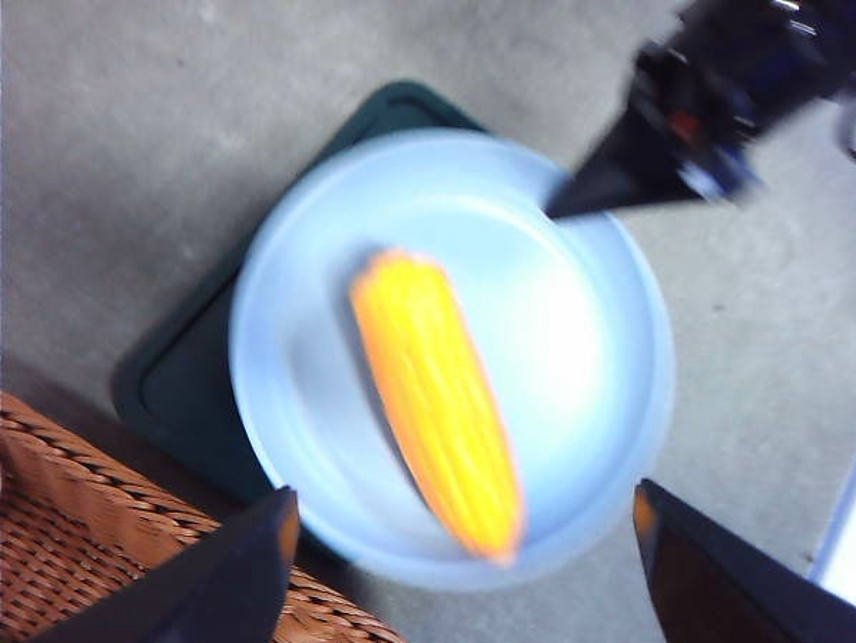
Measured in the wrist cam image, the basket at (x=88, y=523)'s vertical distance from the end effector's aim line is 120 mm down.
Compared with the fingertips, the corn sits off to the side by 21 mm left.
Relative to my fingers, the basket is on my left.
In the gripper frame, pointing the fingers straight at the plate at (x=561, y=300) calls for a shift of 51 mm right and 34 mm down.
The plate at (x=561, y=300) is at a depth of 367 mm.
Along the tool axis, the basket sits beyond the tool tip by 160 mm.
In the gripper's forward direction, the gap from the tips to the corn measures 160 mm.
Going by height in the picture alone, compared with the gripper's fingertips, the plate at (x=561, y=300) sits higher.
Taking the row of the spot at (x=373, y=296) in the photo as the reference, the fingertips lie below it.
